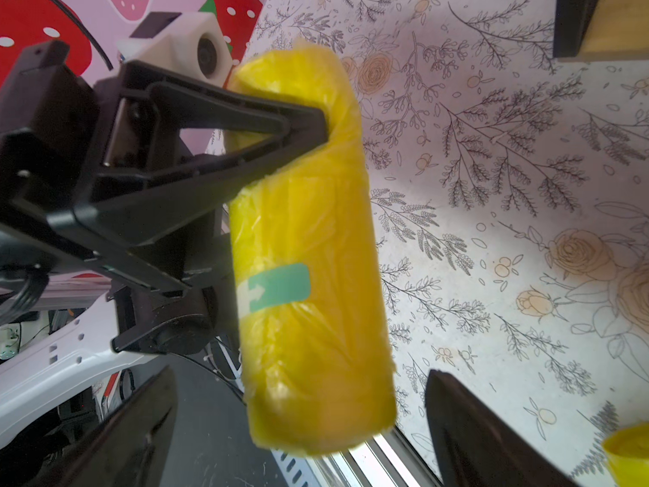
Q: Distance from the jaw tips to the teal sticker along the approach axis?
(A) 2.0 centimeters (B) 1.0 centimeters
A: (A)
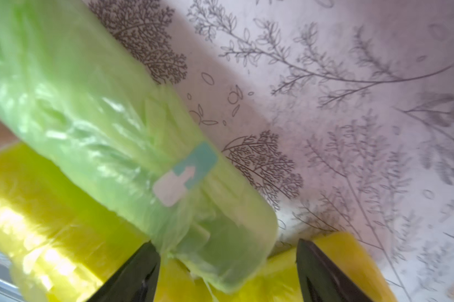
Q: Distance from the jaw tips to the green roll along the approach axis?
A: 0.6 centimeters.
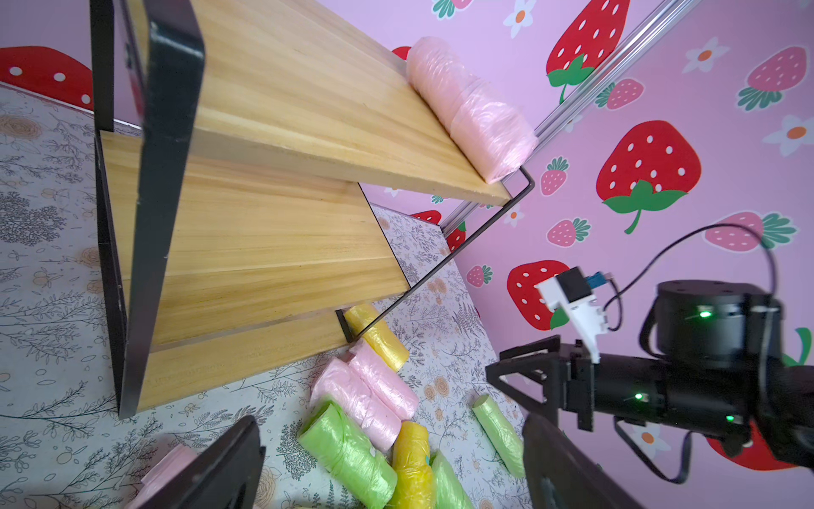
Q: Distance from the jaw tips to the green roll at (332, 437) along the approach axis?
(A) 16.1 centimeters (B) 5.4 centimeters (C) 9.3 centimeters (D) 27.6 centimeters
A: (A)
